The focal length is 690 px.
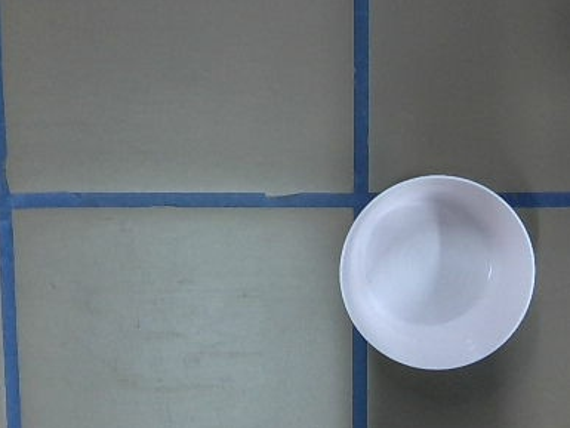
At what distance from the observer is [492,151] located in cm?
44.9

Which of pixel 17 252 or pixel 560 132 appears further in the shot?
pixel 17 252

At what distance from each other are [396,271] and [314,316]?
0.063 metres

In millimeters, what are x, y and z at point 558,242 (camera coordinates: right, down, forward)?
(184, 19, 450)

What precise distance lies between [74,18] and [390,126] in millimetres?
219

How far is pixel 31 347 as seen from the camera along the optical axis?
1.590ft

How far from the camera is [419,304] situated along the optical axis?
1.501 feet

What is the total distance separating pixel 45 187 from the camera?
1.557 ft

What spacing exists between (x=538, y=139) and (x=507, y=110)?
0.029 metres

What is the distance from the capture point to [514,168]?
0.449 meters

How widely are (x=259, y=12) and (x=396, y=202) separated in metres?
0.152

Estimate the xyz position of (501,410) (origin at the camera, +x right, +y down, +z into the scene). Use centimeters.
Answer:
(14.9, 13.6, 46.3)

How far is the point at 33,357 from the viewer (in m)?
0.485

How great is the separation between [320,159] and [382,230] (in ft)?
0.207

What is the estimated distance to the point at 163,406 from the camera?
0.481m

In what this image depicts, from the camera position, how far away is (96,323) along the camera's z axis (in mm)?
480

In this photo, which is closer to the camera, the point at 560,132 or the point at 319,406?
the point at 560,132

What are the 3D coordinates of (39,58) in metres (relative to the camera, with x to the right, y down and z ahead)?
(-0.161, -0.102, 0.467)

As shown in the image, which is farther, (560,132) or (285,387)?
(285,387)

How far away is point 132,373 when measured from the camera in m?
0.481

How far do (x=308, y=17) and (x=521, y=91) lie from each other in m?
0.148
